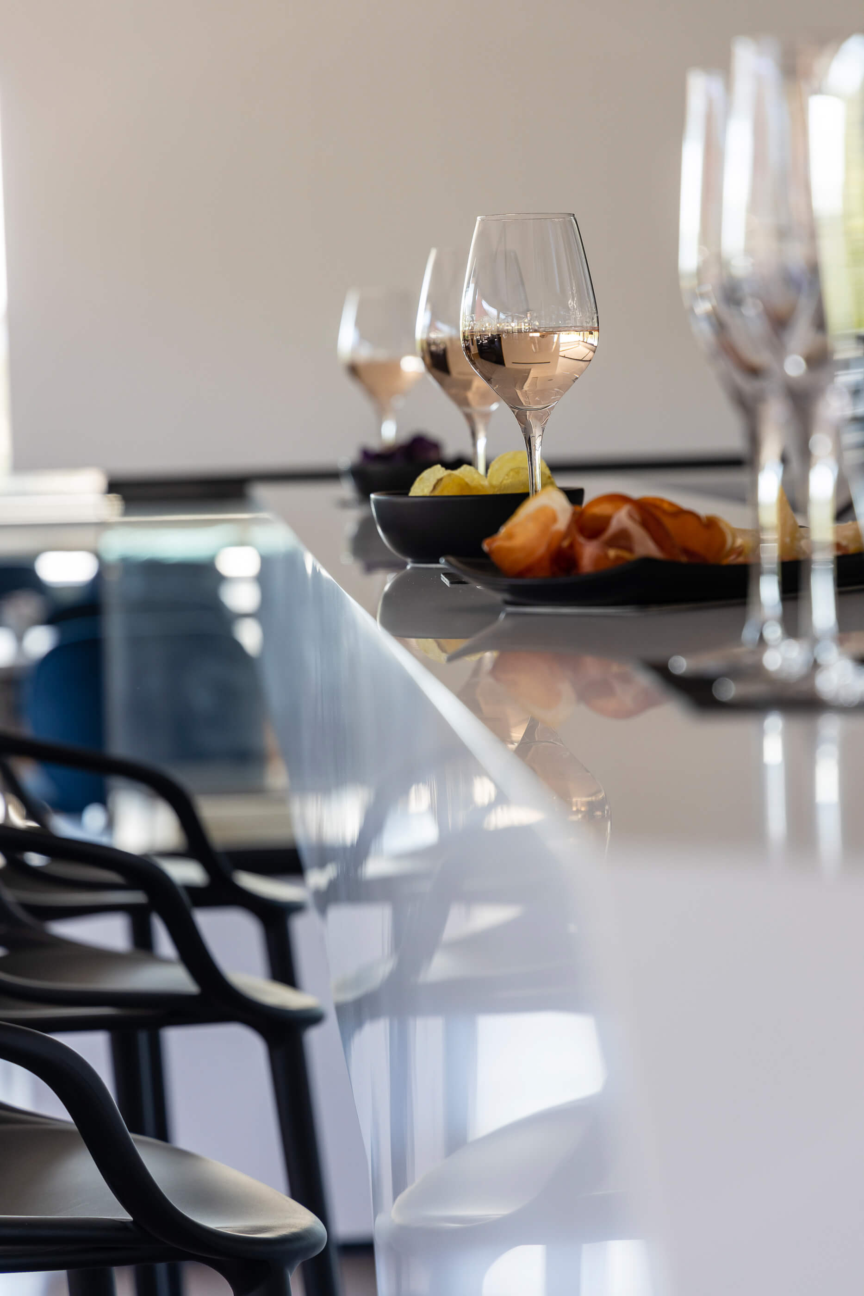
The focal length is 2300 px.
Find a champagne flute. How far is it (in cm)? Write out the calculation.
Position in the image: (732, 368)
Endpoints: (696, 67), (758, 669)
Apparent size = √((758 - 696)² + (669 - 67)²) = 605 px
True size ≈ 25.0 cm
Distance = focal length × true size / apparent size = 2300 × 25.0 / 605 = 95.0 cm
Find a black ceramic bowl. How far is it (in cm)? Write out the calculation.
Position in the image: (444, 521)
Endpoints: (377, 526), (579, 503)
Apparent size = √((579 - 377)² + (526 - 503)²) = 203 px
True size ≈ 12.1 cm
Distance = focal length × true size / apparent size = 2300 × 12.1 / 203 = 137.1 cm
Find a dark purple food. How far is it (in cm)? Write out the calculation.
Position in the image: (406, 451)
Endpoints: (360, 456), (443, 449)
Apparent size = √((443 - 360)² + (456 - 449)²) = 83 px
True size ≈ 7.8 cm
Distance = focal length × true size / apparent size = 2300 × 7.8 / 83 = 216.1 cm
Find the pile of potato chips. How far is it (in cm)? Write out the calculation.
Position in the image: (475, 482)
Endpoints: (411, 488), (550, 472)
Apparent size = √((550 - 411)² + (488 - 472)²) = 140 px
True size ≈ 8.5 cm
Distance = focal length × true size / apparent size = 2300 × 8.5 / 140 = 139.6 cm
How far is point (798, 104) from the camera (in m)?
0.904
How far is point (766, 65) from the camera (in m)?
0.910
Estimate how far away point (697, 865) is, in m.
0.732
